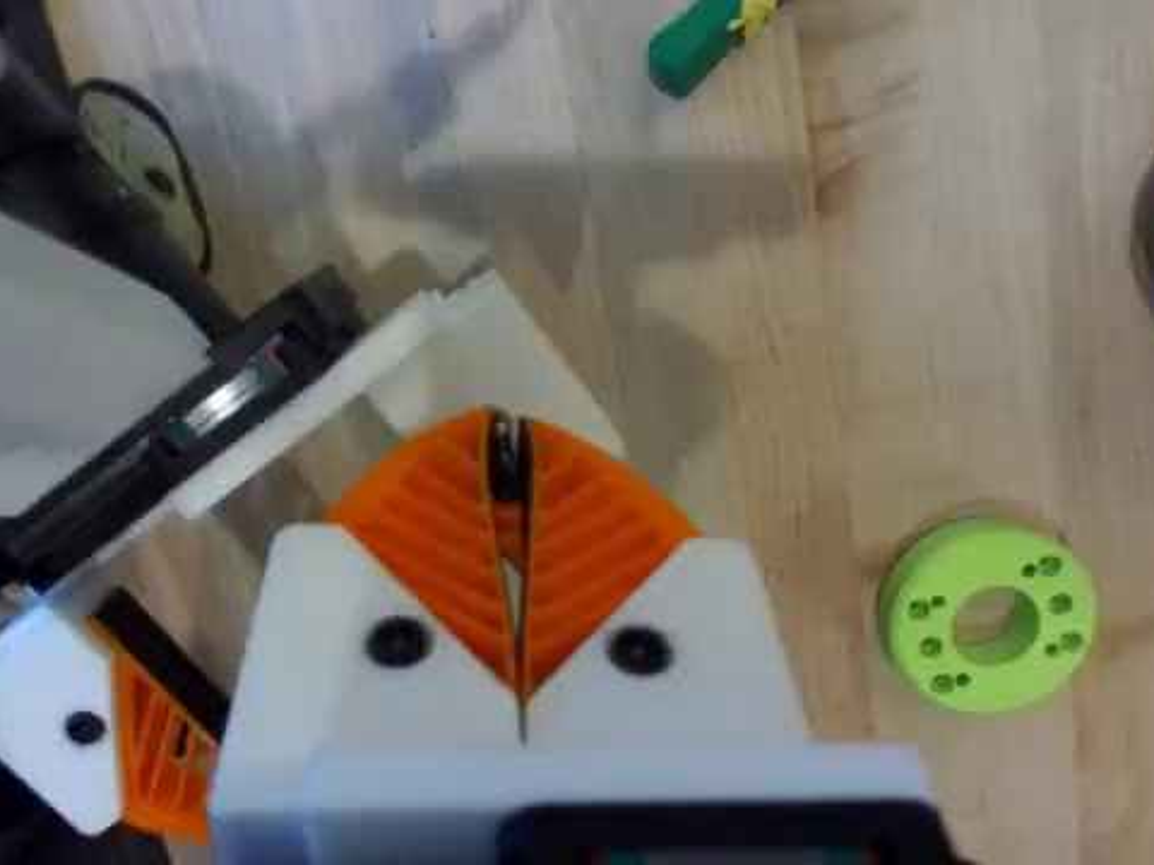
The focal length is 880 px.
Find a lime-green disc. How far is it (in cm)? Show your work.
Pixel: (979, 553)
Edge pixels: (915, 686), (1058, 543)
Size in pixels = √((1058 - 915)² + (686 - 543)²) = 202 px
True size ≈ 8.6 cm
Distance = focal length · true size / size in pixels = 880 · 8.6 / 202 = 37.5 cm
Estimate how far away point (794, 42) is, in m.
0.344
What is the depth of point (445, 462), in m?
0.169
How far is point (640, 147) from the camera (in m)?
0.355
